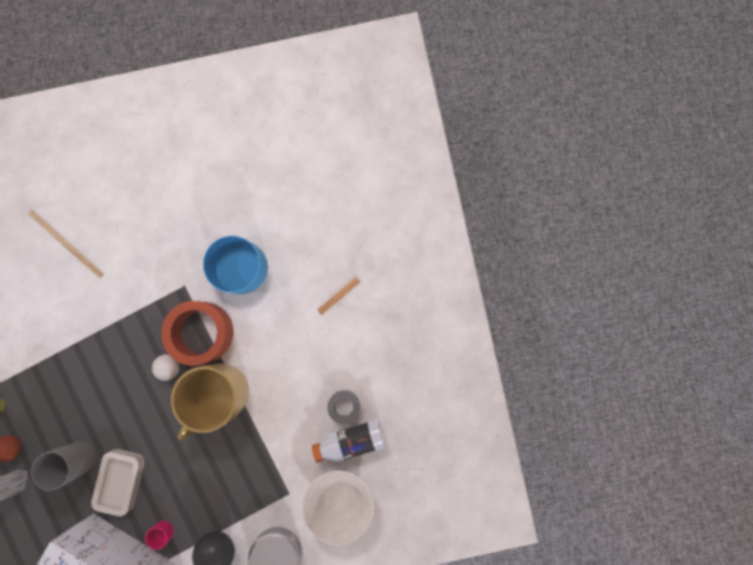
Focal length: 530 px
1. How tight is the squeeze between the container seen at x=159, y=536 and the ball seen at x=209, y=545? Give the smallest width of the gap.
approx. 4.8 centimetres
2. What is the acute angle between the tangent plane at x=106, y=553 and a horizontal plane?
approx. 90°
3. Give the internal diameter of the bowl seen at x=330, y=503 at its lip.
approx. 11.2 centimetres
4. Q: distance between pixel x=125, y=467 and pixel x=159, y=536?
approx. 12.8 centimetres
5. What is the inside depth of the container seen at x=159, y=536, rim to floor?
approx. 2.5 centimetres
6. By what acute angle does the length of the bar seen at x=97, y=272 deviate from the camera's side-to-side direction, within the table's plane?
approx. 41°
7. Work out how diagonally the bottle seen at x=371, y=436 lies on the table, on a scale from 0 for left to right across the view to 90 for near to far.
approx. 17°
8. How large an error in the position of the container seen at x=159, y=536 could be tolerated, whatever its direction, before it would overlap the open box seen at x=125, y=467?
approx. 4.8 centimetres
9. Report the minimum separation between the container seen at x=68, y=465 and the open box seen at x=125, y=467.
approx. 1.8 centimetres
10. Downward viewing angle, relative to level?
approx. 86°
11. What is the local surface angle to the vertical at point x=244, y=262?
approx. 90°
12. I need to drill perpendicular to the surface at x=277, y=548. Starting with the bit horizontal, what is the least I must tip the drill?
approx. 90°
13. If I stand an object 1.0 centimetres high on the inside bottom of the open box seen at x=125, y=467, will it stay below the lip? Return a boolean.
true
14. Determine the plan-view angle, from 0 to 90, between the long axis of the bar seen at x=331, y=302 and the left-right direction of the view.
approx. 41°
